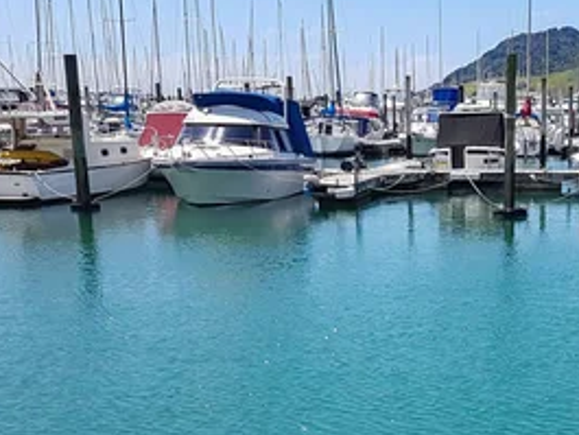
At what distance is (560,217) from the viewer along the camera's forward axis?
122ft

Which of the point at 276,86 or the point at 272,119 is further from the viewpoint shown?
the point at 276,86

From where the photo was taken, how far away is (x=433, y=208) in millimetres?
41115

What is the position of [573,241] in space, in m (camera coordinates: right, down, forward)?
(9.23, 0.77, 31.73)

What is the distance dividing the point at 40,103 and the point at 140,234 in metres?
26.3

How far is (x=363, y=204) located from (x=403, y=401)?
26787 millimetres

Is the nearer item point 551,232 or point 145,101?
point 551,232

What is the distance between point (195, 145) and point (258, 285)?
1634cm

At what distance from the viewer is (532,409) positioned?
1479 cm

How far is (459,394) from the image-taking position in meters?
15.7

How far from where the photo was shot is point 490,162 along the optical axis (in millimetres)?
45380

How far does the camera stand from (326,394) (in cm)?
1609

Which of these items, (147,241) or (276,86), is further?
(276,86)

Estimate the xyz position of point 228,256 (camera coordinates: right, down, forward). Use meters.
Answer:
(-1.84, 1.22, 31.03)

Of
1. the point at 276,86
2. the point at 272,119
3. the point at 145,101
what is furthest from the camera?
the point at 145,101

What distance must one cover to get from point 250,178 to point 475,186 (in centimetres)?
971

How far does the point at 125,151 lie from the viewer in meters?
47.1

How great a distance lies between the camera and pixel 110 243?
33.9m

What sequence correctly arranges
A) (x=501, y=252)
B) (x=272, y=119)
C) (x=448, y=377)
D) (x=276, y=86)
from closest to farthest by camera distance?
(x=448, y=377)
(x=501, y=252)
(x=272, y=119)
(x=276, y=86)

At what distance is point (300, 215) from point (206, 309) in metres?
16.8

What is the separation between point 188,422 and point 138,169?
33425 millimetres

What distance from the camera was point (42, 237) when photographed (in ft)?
116

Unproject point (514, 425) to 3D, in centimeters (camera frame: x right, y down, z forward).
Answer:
(325, 300, 1409)
